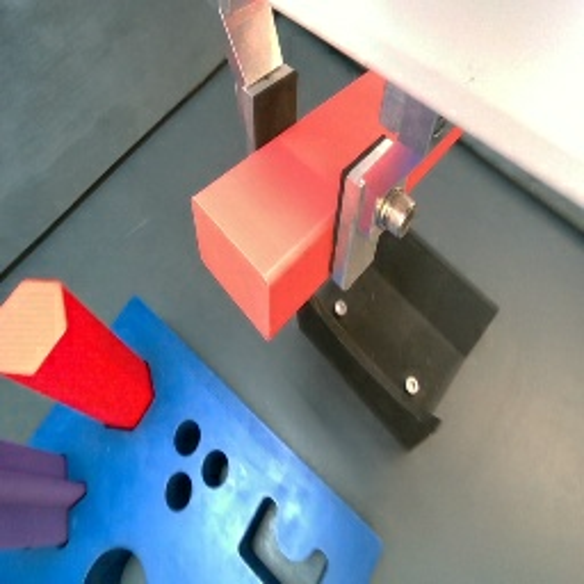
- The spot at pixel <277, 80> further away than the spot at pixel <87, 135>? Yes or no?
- No.
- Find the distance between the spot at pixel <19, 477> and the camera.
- About 8 in.
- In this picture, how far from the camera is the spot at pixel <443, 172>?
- About 14 in.
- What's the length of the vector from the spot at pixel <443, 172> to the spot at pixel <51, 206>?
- About 16 in.
